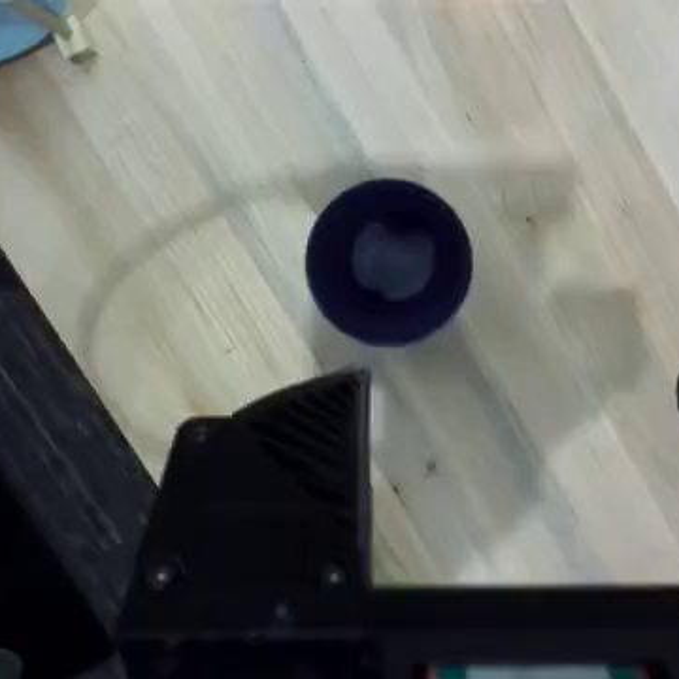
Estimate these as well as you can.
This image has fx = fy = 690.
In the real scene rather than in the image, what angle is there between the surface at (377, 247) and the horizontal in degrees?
2 deg
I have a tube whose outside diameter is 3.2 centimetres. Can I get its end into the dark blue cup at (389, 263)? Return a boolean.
True
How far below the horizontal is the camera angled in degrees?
80 deg
